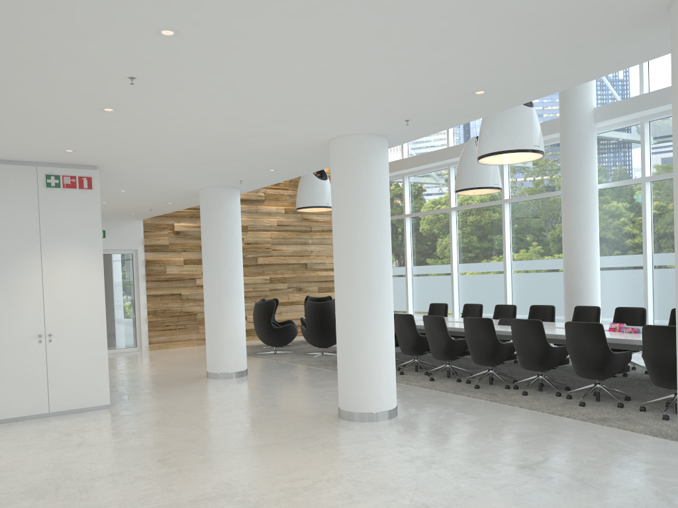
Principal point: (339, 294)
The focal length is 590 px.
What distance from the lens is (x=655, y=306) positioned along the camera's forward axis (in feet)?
35.4

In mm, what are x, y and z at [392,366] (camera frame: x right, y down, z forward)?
(589, 798, 6491)

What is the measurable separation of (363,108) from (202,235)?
4.91m

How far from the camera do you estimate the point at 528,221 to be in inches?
511

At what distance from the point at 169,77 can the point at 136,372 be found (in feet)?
23.9

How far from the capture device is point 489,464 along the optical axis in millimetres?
4825

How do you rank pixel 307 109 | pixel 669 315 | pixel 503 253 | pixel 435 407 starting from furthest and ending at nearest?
pixel 503 253, pixel 669 315, pixel 435 407, pixel 307 109

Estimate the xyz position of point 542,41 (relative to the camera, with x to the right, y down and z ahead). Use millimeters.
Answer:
(1356, -1688, 3910)

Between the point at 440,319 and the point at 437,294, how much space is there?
6.91m

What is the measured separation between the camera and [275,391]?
8.25m

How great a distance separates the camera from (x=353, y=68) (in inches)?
169

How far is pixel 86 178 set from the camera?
7.36m

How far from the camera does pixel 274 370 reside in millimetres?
10237

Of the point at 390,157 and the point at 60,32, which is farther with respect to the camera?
the point at 390,157

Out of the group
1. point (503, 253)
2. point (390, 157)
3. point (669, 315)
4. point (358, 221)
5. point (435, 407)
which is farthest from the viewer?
point (390, 157)

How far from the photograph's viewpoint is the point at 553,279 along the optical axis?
12513 millimetres

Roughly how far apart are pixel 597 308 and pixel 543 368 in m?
2.58

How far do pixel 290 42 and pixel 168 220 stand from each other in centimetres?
1103

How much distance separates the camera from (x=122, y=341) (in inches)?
539

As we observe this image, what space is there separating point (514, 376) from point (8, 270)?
22.6 ft

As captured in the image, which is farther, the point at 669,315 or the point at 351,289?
the point at 669,315

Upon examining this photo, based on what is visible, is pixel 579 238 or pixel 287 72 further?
pixel 579 238

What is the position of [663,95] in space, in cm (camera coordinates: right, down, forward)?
(551, -338, 995)
